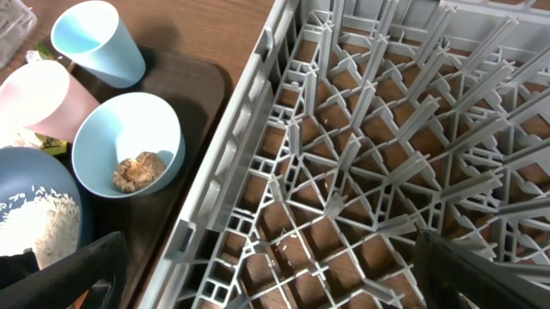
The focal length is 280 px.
The distance from the fingertips to the pink cup seen at (48, 103) is 0.310 metres.
For the fingers to line up with the light blue cup seen at (101, 47), the hand should shift 0.185 metres to the left.
Along where the gripper points, the separation between its tips and the light blue cup seen at (101, 47) is 0.244 metres.
